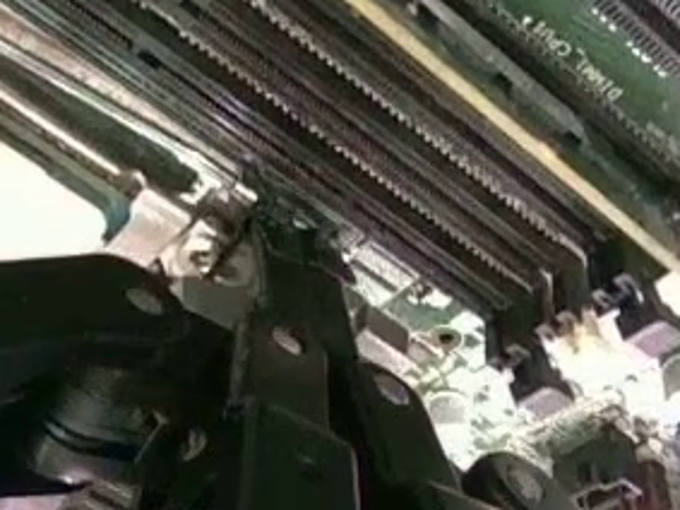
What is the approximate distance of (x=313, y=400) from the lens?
109mm

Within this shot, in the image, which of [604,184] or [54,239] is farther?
[54,239]

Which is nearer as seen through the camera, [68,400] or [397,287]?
[68,400]

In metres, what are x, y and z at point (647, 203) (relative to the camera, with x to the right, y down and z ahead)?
(0.040, -0.007, 0.132)

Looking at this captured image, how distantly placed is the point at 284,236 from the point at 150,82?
0.102ft

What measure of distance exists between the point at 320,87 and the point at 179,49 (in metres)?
0.021

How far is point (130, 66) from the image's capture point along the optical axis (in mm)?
137

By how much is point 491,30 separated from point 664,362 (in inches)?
2.76

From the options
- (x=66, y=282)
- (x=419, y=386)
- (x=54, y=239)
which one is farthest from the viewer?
(x=419, y=386)

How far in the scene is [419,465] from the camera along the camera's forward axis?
11.0 cm

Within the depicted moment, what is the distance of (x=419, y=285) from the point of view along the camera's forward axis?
163mm

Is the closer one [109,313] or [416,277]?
[109,313]

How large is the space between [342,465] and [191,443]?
22mm

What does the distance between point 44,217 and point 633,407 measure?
4.27 inches

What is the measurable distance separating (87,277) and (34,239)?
52mm

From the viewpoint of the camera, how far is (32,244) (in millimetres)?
153

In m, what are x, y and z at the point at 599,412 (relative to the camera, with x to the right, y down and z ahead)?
(0.047, 0.029, 0.179)

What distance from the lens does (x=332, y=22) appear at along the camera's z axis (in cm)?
13.0

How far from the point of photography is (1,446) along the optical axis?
0.332 feet

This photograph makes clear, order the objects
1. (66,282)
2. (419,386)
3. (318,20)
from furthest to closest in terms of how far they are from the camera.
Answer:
(419,386), (318,20), (66,282)

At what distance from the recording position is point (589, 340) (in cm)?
14.6

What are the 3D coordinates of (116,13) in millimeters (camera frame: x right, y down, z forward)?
(-31, -33, 131)

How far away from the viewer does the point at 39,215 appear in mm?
149
